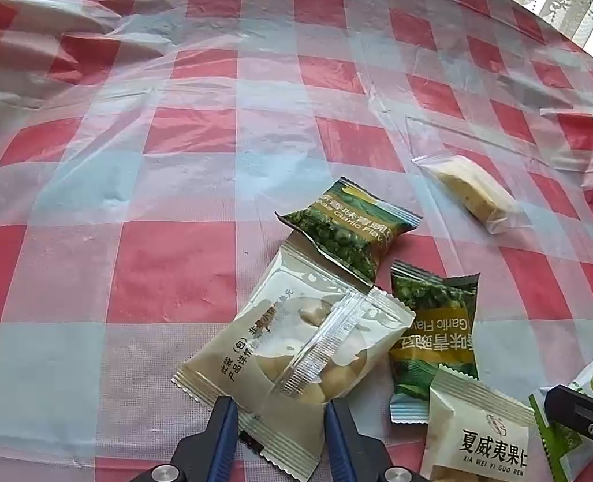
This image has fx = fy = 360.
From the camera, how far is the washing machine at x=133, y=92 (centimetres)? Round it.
I don't see a washing machine.
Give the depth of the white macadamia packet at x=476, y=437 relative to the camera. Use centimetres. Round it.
11 centimeters
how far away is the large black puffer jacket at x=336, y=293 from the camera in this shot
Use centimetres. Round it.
No large black puffer jacket in view, so I can't say.
